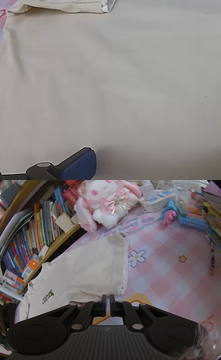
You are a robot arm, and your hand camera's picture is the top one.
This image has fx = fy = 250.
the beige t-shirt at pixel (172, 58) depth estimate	7.6 inches
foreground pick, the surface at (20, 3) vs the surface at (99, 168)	the surface at (99, 168)
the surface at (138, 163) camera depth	5.8 inches
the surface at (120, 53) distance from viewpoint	8.2 inches
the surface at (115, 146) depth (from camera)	6.2 inches
